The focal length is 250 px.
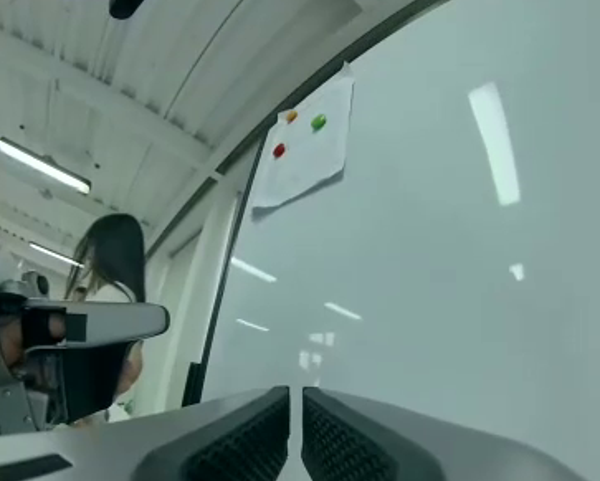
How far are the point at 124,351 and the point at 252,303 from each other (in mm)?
168

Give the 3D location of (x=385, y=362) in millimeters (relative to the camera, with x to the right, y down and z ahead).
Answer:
(60, 84, 156)

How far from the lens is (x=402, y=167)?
0.23m

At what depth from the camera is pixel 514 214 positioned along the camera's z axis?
13.6 centimetres

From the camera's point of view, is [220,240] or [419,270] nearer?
[419,270]

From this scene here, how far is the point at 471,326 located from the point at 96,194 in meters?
3.85

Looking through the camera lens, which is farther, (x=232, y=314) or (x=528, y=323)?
(x=232, y=314)

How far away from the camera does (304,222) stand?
1.007ft

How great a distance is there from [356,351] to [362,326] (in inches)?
0.78

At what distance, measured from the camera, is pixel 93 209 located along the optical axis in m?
2.83

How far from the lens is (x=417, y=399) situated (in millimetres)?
129

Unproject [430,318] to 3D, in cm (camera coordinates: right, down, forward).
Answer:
(8.7, 5.0, 15.0)

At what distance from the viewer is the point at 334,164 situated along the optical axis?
1.037ft

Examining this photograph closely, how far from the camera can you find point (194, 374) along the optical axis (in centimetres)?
33.8

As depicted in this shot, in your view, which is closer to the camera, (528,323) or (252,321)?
(528,323)

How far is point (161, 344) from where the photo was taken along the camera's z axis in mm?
2193

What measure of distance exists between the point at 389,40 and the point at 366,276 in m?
0.45

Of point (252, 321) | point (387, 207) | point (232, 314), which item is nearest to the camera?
point (387, 207)

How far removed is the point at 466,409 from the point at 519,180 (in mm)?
152

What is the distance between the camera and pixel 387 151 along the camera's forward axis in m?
0.26

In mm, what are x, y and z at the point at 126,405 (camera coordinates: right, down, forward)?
(-1850, 1713, 1990)

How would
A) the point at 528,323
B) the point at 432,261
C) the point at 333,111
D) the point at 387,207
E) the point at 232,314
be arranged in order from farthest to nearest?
the point at 333,111, the point at 232,314, the point at 387,207, the point at 432,261, the point at 528,323

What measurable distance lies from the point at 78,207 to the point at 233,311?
3.73 m
